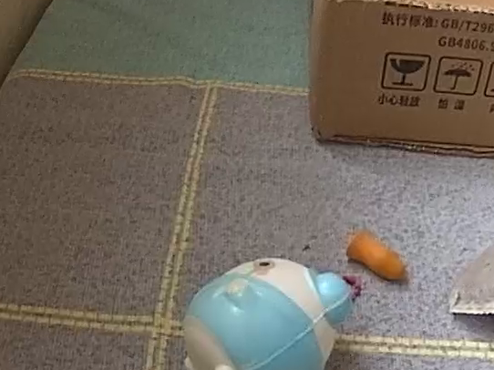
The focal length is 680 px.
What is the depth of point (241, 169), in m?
0.298
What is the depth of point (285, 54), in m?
0.366
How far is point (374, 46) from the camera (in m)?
0.270
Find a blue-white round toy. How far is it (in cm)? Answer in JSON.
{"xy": [263, 324], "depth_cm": 19.0}
